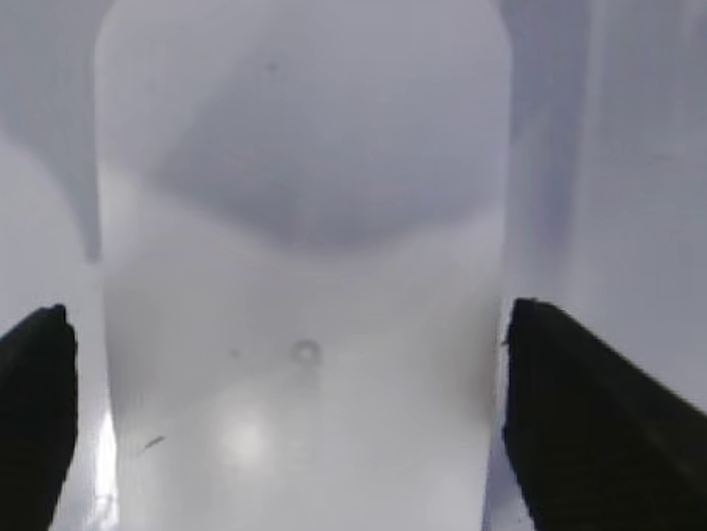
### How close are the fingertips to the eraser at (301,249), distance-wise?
around 17 millimeters

